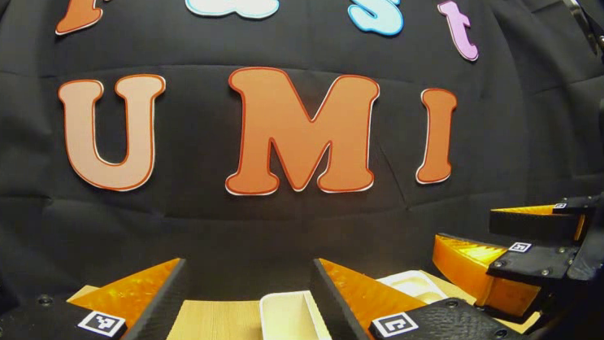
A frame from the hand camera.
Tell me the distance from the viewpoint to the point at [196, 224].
22.0 inches.
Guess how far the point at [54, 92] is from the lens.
15.5 inches.
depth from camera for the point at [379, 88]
22.9 inches.
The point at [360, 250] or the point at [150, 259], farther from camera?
The point at [360, 250].
